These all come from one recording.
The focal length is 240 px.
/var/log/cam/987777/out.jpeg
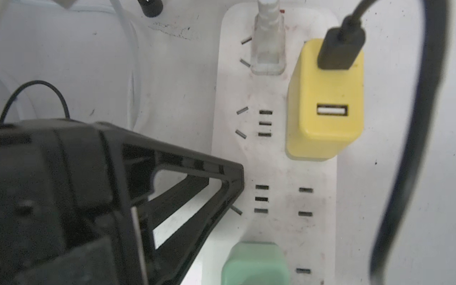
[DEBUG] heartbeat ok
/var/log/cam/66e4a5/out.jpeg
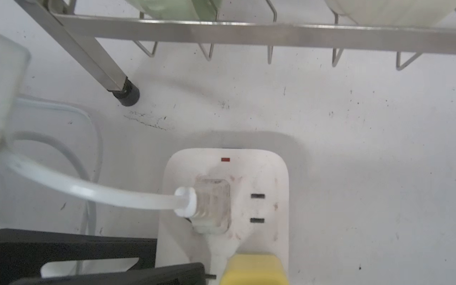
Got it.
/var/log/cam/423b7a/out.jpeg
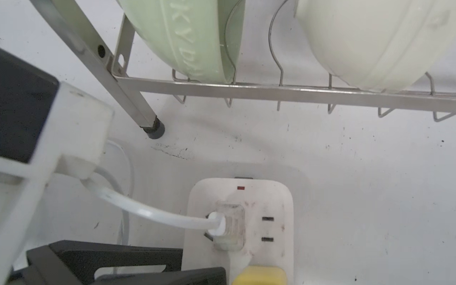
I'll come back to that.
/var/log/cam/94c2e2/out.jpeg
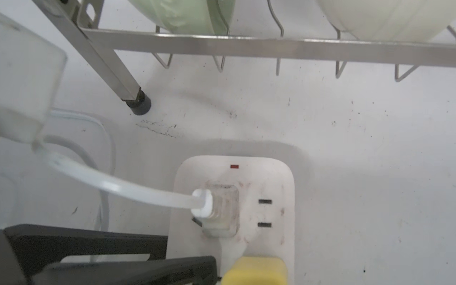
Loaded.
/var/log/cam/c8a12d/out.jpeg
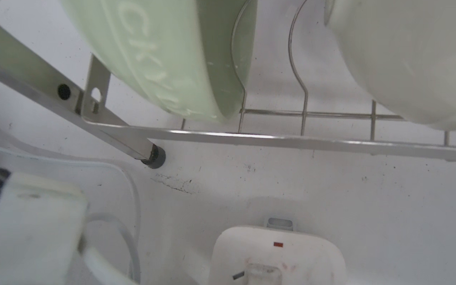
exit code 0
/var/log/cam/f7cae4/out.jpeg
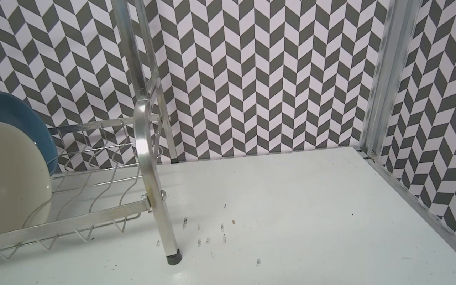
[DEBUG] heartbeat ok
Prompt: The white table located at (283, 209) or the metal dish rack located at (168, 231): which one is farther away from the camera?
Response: the white table

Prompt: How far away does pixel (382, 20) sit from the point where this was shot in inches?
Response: 16.5 inches

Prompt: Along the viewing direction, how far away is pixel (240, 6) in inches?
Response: 15.7 inches

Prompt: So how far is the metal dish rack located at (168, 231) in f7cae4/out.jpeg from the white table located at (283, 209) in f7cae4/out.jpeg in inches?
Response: 6.7 inches

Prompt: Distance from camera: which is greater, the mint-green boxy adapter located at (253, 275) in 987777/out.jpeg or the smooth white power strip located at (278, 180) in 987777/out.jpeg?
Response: the smooth white power strip

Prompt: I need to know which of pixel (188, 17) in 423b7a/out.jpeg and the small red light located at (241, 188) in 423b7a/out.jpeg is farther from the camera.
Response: the small red light located at (241, 188) in 423b7a/out.jpeg

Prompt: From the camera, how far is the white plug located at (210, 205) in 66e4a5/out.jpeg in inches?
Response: 4.5 inches

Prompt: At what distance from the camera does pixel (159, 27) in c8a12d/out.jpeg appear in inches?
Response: 2.5 inches

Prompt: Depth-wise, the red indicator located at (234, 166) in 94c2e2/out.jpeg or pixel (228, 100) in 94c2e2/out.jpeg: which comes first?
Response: the red indicator located at (234, 166) in 94c2e2/out.jpeg

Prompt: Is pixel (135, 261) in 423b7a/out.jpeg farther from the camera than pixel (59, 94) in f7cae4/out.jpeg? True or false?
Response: false

